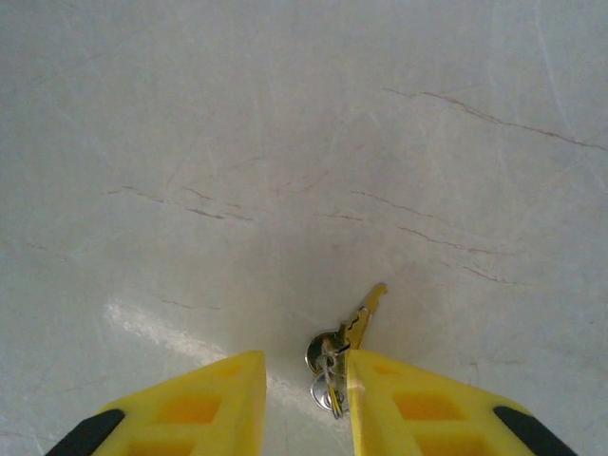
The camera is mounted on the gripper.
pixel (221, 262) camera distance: 10 cm.
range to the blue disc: Not in this picture.
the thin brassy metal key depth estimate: 10 cm.
